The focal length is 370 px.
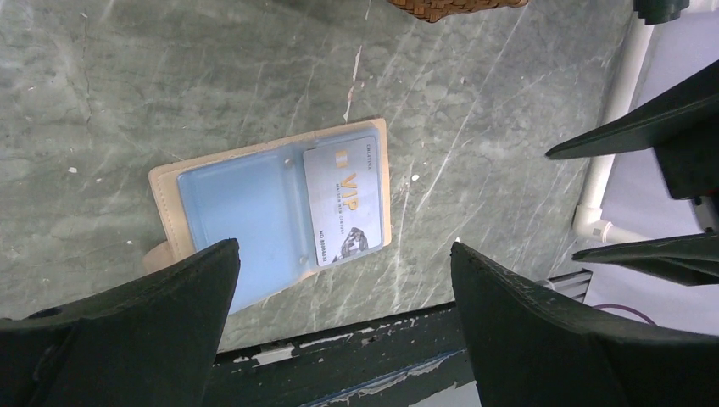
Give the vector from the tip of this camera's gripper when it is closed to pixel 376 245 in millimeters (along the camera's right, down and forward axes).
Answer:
(20, 13, 136)

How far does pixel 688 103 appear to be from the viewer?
19.2 cm

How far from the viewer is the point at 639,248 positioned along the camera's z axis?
7.66 inches

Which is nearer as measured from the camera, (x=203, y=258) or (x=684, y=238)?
(x=203, y=258)

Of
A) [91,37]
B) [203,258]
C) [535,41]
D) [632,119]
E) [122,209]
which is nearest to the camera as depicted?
[203,258]

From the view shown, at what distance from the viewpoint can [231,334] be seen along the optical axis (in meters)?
0.247

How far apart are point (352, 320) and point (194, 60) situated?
232mm

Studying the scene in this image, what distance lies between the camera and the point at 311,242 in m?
0.253

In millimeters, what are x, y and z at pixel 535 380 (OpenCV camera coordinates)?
(38, 37, 78)

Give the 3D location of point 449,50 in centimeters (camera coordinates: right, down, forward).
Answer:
(7.5, -12.8, 30.0)

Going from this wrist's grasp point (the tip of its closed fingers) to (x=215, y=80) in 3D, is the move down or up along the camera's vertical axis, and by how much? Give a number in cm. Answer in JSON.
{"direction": "up", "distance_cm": 8.5}

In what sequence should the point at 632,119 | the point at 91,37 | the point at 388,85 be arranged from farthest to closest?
the point at 388,85, the point at 632,119, the point at 91,37

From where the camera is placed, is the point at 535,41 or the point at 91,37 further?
the point at 535,41

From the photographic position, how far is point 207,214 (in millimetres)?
204

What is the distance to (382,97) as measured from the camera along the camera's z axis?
0.270 meters

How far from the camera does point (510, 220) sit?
1.461 ft

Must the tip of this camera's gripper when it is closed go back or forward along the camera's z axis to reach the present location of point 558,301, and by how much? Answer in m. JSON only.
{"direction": "back", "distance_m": 0.064}

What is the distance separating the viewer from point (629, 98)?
507mm

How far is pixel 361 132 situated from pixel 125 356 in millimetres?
199

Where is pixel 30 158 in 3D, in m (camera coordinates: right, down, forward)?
(-0.144, -0.021, 0.159)

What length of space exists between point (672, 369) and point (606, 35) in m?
0.562

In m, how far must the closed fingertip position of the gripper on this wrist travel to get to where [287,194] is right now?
0.093

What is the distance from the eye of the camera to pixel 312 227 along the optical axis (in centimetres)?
24.9

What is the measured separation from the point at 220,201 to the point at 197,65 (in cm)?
7.2

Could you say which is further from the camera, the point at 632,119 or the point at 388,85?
the point at 388,85

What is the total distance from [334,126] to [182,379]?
0.184m

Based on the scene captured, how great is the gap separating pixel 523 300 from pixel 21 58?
0.672 feet
